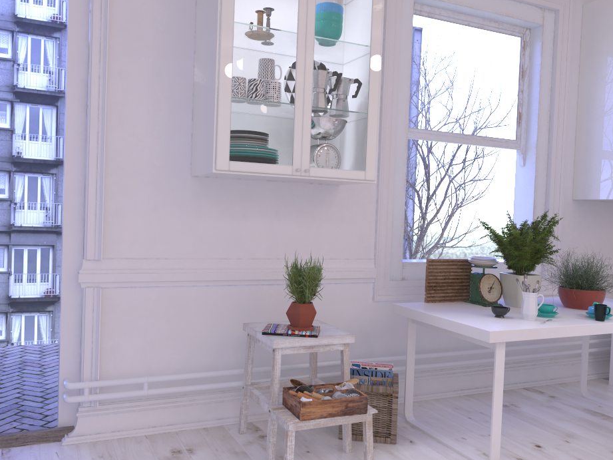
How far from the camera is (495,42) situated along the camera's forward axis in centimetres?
385

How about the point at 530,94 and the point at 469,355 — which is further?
the point at 530,94

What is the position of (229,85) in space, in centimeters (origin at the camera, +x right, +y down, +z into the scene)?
(-33, -62, 255)

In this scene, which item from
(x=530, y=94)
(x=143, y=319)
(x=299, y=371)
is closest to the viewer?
(x=143, y=319)

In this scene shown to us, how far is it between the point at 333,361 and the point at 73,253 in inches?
58.0

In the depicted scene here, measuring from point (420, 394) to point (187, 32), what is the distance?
7.80ft

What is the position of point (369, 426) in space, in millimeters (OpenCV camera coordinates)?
(268, 832, 2494)

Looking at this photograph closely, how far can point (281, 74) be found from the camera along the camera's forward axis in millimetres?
2650

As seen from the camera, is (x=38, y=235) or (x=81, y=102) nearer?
(x=81, y=102)

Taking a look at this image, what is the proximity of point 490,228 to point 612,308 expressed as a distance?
0.81 meters

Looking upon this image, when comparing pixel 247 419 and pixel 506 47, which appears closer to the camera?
pixel 247 419

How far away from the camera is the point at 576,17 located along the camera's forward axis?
3.94 m

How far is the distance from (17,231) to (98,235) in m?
3.40

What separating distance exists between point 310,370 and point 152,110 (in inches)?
58.7

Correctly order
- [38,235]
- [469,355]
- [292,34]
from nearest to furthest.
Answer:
[292,34] < [469,355] < [38,235]

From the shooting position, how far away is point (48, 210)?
18.7 feet

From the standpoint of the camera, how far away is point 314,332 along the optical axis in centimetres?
260

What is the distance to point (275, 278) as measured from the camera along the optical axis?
3.09 metres

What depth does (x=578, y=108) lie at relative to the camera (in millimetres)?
3967

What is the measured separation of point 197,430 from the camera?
9.43 ft

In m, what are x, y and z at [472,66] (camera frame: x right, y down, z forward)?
(1.07, -1.05, 3.78)

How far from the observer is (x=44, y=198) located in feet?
18.7

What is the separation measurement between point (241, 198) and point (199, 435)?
1167 mm
